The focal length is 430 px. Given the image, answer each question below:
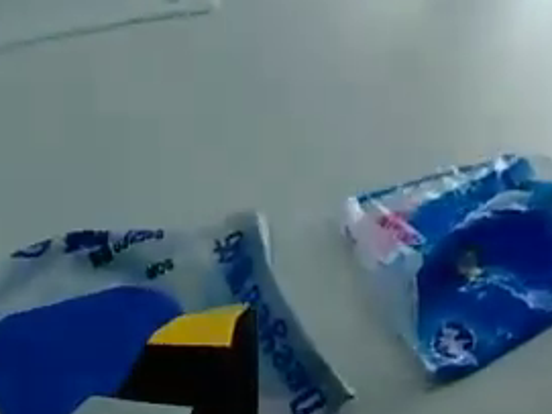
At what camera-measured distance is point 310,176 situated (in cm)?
24.5

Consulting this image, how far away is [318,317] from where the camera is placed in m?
0.196

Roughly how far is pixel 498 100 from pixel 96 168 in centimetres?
29.2

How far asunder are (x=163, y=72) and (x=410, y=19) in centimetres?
23.2

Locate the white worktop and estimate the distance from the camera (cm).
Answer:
[349,31], 33.8 cm

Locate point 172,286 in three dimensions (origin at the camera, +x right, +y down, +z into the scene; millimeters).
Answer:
(-49, 37, 193)

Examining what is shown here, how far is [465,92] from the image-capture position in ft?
0.981

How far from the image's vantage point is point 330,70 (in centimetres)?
30.3

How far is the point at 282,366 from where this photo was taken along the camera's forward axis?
0.165m

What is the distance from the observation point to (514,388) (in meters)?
0.171

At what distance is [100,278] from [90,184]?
63 mm

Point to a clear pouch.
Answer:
[94,331]

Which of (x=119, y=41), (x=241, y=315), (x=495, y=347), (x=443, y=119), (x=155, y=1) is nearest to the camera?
(x=241, y=315)

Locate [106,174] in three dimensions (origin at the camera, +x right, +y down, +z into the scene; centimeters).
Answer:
(-10.0, -1.4, 23.8)

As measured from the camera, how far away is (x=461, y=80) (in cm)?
30.8

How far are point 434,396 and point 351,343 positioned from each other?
44mm

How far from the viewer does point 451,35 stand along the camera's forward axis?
1.147 feet

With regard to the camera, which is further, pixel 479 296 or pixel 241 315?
pixel 479 296

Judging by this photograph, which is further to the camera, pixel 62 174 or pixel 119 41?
pixel 119 41
